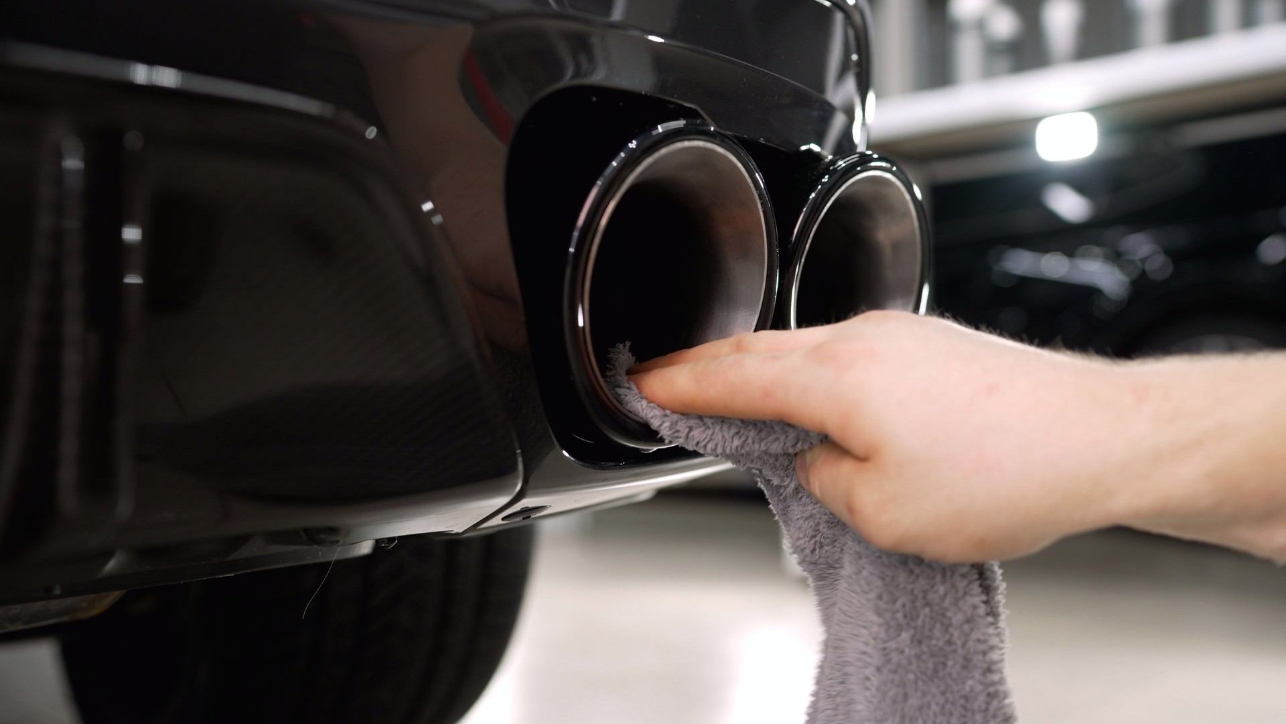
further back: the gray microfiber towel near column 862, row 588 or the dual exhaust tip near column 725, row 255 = The dual exhaust tip.
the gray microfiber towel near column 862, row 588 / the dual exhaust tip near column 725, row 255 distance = 15.6cm.
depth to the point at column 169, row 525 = 40.3cm.
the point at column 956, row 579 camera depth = 44.8cm.
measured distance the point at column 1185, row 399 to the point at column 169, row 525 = 31.6cm.
